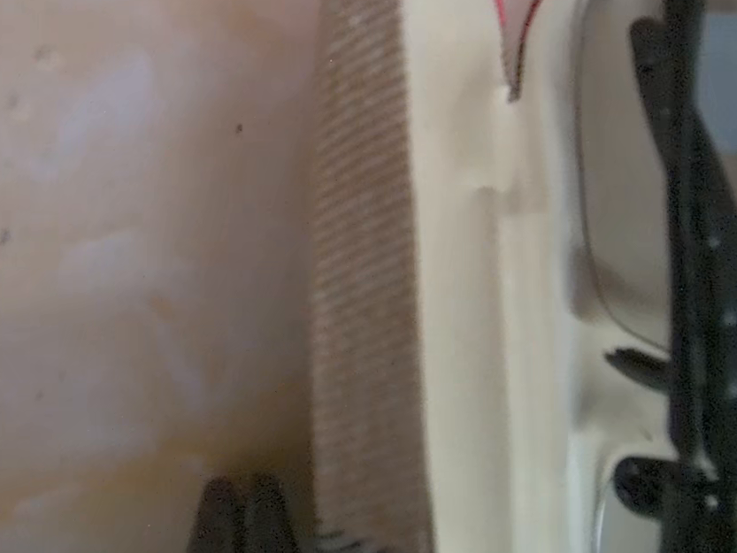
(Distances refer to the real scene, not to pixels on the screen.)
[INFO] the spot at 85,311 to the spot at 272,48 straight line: 4.9 centimeters
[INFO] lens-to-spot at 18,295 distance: 7.9 centimeters
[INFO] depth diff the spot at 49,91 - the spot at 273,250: -2.4 centimeters
